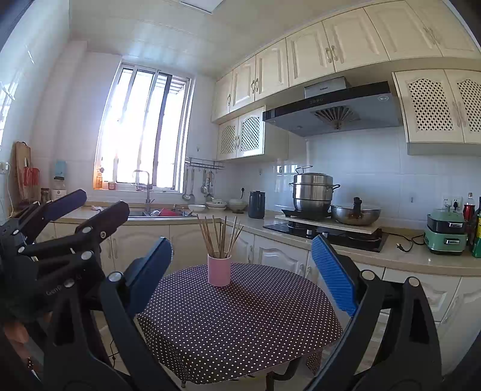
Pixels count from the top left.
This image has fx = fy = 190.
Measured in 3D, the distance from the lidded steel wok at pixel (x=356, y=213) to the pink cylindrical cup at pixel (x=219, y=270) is 693 mm.
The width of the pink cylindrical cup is 78 mm.
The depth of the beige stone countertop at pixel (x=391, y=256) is 547 mm.
